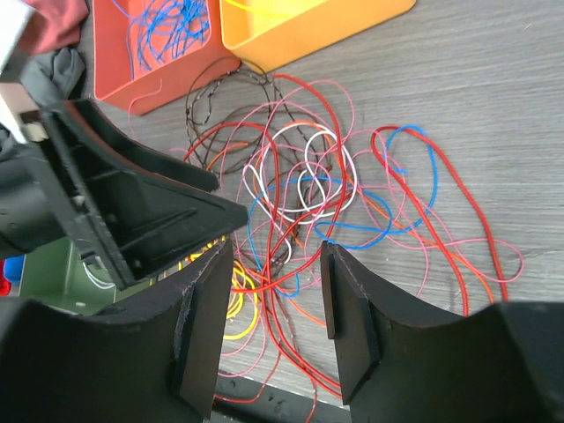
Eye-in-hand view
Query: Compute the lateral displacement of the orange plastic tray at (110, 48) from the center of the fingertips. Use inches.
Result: left 9.1
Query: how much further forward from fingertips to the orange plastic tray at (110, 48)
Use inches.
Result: 14.8
